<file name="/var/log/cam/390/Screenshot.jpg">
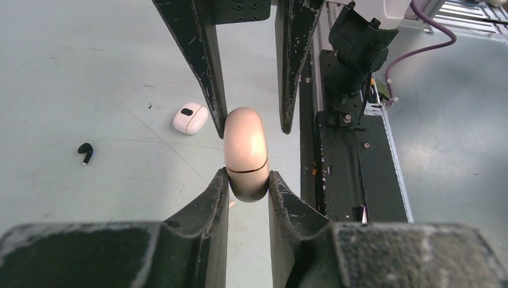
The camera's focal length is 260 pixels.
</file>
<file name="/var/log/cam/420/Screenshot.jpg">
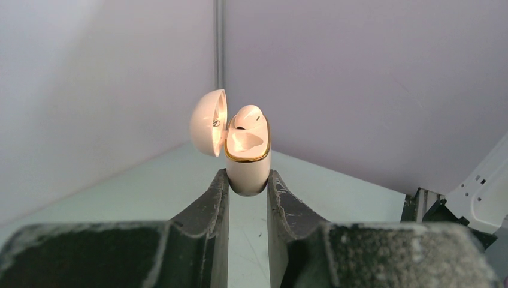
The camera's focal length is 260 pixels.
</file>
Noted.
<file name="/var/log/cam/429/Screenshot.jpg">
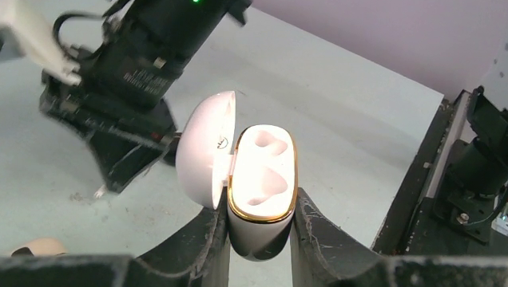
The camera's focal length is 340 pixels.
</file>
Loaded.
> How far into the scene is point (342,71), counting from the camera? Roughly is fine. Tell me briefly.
Approximately 26 inches.
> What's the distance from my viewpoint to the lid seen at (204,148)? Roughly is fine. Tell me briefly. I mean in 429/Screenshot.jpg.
Roughly 4 inches.
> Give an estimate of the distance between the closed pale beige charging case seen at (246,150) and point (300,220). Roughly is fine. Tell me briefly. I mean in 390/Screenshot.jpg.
Straight line: 2 inches.
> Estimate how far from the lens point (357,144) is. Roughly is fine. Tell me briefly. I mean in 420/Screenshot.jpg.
Maybe 31 inches.
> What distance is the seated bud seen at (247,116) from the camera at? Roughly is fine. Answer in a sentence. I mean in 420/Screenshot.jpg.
It's about 5 inches away.
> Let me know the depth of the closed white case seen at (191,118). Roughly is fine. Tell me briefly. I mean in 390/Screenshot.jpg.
Somewhere near 15 inches.
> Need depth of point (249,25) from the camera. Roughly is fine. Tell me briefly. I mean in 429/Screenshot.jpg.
Depth: 29 inches.
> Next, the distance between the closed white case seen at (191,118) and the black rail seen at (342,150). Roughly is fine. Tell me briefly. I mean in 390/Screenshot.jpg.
About 10 inches, straight-line.
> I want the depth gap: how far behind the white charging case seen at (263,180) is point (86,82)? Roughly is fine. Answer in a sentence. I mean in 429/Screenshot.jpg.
My estimate is 5 inches.
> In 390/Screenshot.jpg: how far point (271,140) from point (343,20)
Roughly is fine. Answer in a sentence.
They're about 8 inches apart.
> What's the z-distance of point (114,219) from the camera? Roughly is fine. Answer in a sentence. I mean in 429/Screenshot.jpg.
It's roughly 13 inches from the lens.
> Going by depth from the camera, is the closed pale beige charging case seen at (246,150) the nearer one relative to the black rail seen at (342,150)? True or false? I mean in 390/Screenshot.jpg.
true
